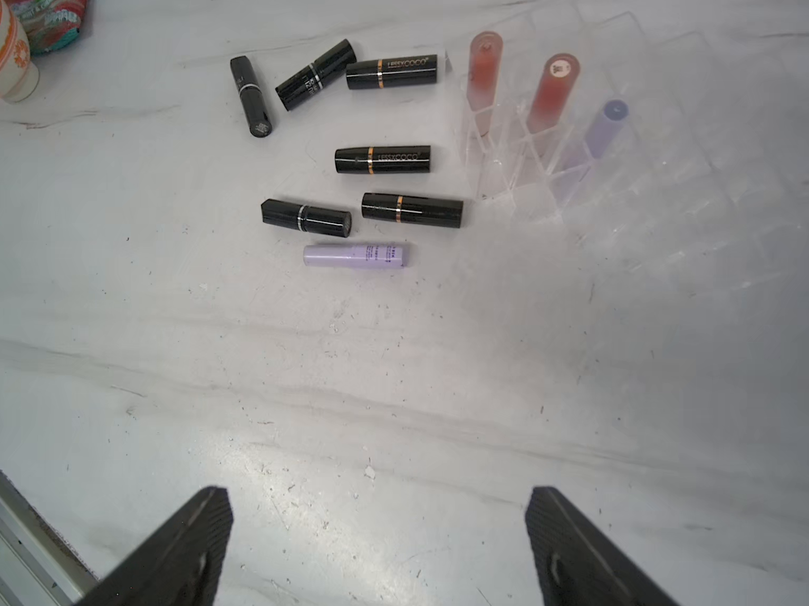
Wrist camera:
How far do I need to slide sideways to line up with the lavender tube at (355, 256)?
left 0.019 m

Along the approach axis, how far is the lavender tube at (355, 256) ahead of the jaws?
1. 0.408 m 2. 0.201 m
2

